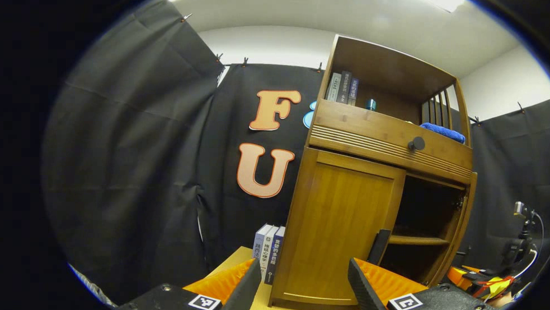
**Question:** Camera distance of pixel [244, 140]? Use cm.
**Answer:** approximately 105.2 cm

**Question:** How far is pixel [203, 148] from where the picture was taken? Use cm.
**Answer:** approximately 104.5 cm

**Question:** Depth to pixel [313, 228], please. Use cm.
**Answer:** approximately 40.0 cm

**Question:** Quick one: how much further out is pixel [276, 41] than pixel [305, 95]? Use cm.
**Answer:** approximately 19.5 cm

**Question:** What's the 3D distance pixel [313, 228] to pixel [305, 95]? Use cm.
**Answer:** approximately 88.8 cm

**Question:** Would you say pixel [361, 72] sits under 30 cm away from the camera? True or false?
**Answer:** false

